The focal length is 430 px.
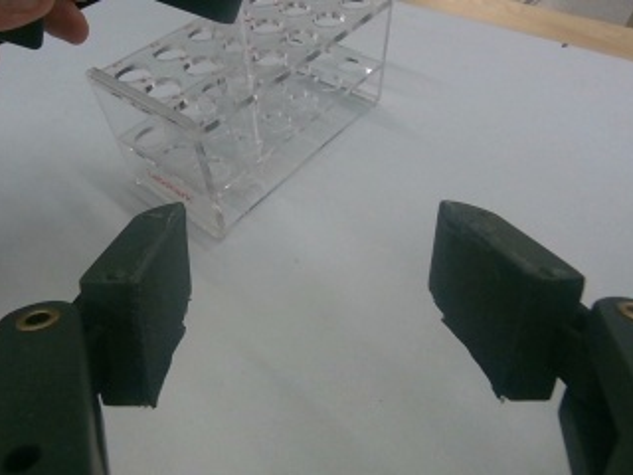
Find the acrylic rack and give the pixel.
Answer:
(246, 129)

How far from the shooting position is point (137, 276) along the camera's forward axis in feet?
0.232

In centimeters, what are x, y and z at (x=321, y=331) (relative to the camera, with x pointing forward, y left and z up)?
(19.5, -0.2, -4.2)

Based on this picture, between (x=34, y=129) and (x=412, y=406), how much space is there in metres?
0.302

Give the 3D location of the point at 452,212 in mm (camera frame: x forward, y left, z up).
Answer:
(98, -30, 5)

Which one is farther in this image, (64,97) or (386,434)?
(64,97)

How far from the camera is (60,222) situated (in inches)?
9.26

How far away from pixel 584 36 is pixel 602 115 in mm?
152

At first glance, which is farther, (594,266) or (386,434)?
(594,266)

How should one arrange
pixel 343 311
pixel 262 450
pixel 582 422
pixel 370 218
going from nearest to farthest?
pixel 582 422 → pixel 262 450 → pixel 343 311 → pixel 370 218

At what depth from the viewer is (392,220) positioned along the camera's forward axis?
235mm

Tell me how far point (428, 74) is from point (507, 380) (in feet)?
0.941

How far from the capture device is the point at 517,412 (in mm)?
174

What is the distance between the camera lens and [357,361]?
0.611 feet

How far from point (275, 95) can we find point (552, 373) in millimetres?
201

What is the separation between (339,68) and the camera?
0.903 ft

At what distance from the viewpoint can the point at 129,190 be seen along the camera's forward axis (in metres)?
0.251

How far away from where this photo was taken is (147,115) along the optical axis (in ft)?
0.625
